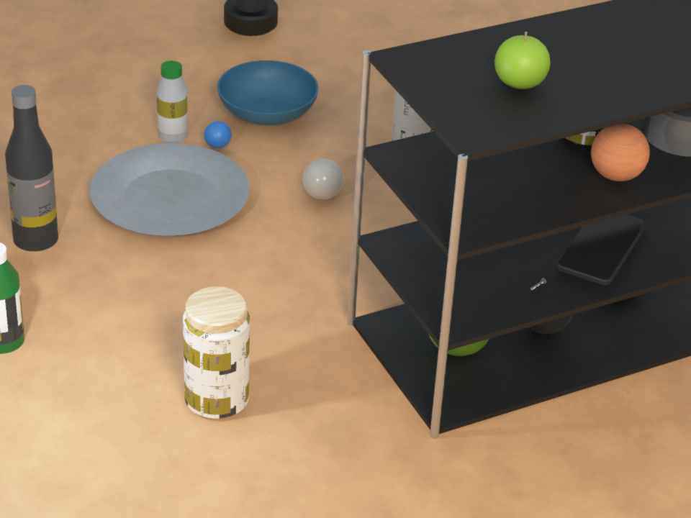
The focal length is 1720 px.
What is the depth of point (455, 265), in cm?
187.1
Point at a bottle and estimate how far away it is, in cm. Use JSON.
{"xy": [172, 103], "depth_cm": 245.3}
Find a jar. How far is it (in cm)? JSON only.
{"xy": [216, 352], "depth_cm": 196.9}
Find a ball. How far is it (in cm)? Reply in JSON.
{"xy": [620, 152], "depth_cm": 195.0}
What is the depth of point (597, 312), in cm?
221.6
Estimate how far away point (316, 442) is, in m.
2.015
